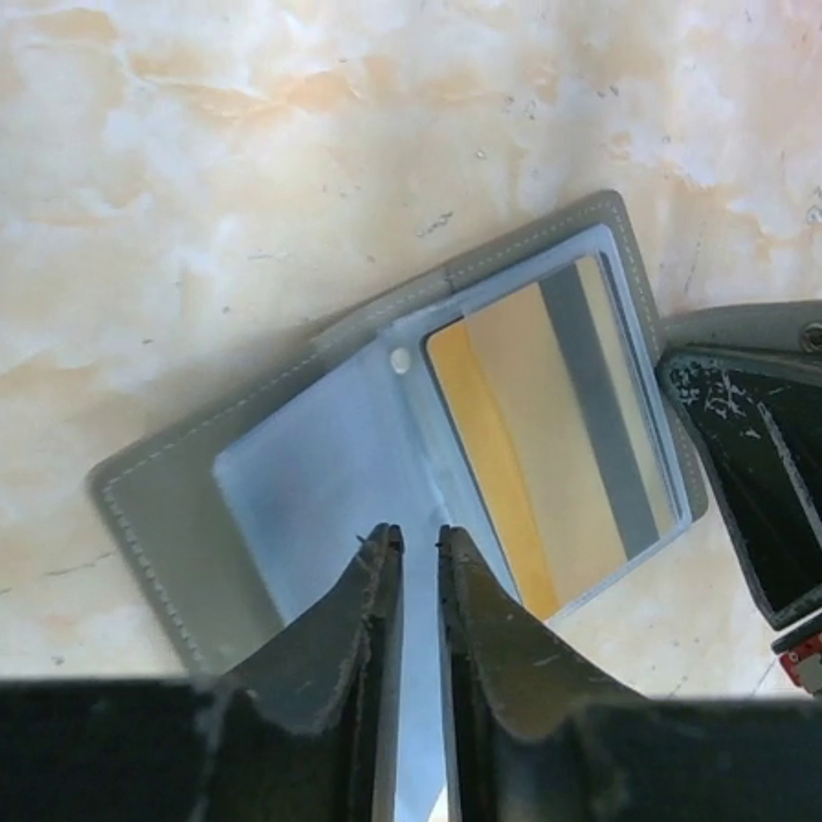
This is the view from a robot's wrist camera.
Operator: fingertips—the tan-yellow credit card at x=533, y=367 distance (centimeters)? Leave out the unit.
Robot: 8.3
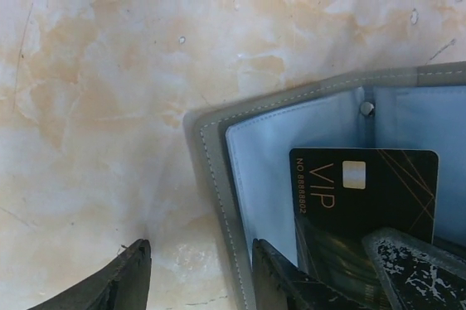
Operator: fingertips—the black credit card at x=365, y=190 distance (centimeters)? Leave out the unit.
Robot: 6.9
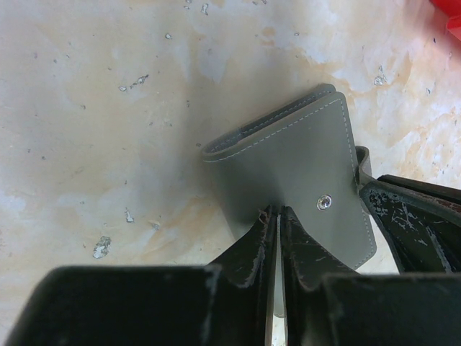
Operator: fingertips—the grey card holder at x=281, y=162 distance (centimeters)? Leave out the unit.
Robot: 2.6
